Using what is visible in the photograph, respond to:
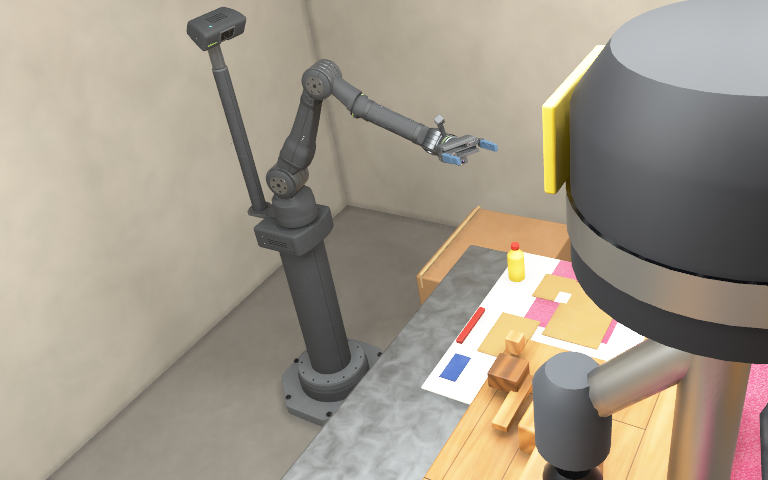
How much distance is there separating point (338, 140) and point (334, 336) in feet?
5.044

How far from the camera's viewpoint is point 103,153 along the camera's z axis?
2782 mm

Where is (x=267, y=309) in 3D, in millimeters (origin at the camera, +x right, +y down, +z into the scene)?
(-580, 346, 3545)

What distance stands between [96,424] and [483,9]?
2.433m

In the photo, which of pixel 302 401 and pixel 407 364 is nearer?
pixel 407 364

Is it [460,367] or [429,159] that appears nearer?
[460,367]

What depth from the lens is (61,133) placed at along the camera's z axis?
102.96 inches

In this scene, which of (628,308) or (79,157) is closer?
(628,308)

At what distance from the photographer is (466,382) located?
1909 millimetres

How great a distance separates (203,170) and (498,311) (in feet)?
5.569

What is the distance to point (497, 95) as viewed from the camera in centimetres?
331.2

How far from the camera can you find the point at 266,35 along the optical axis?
3.421 metres

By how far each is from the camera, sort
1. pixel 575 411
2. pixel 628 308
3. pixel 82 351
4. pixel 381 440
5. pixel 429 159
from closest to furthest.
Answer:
pixel 628 308
pixel 575 411
pixel 381 440
pixel 82 351
pixel 429 159

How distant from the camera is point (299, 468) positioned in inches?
69.70

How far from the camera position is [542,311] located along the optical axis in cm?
209.8

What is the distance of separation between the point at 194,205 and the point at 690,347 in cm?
279.8

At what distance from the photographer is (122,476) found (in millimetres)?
2797

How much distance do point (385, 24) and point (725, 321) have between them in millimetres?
2992

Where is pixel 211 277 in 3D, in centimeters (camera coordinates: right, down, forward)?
(-82.8, 18.0, 341.7)

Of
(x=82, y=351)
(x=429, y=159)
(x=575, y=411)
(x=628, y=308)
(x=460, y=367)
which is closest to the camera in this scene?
(x=628, y=308)

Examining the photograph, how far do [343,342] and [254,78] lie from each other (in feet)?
4.536

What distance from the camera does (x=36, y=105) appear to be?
251.4cm

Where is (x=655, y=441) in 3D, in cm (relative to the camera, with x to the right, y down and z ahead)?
(61.3, 45.5, 160.7)
